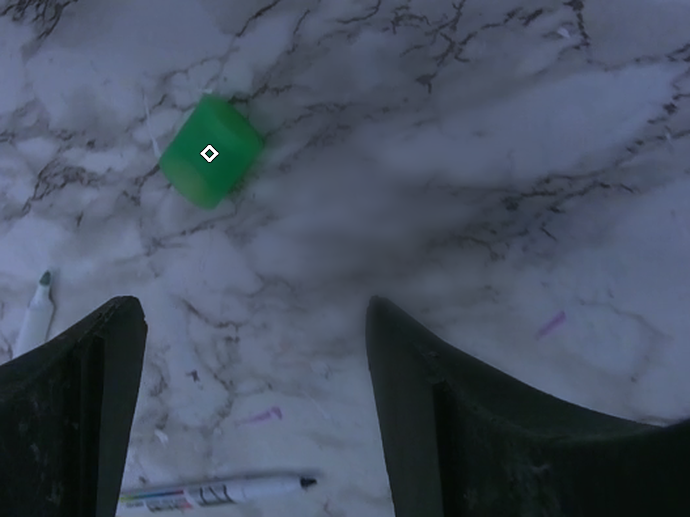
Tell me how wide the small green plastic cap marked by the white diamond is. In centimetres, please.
2.6
